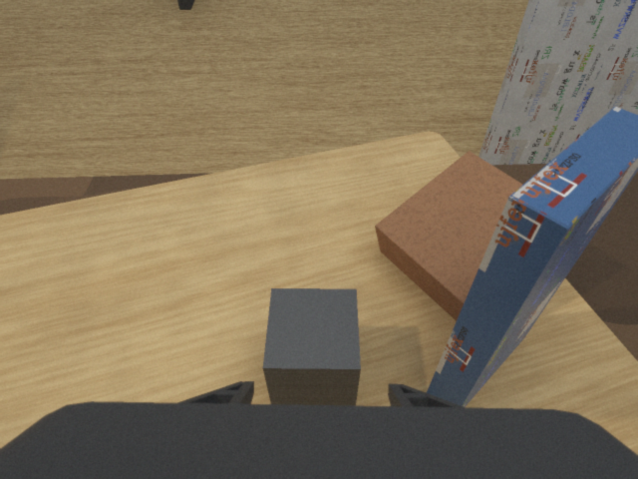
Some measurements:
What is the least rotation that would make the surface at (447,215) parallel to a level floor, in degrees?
16
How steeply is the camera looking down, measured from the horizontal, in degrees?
48
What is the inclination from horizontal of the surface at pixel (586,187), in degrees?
0
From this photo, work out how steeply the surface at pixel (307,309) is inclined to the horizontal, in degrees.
0
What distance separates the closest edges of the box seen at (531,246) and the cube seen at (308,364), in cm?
4.9
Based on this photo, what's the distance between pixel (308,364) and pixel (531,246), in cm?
14.7
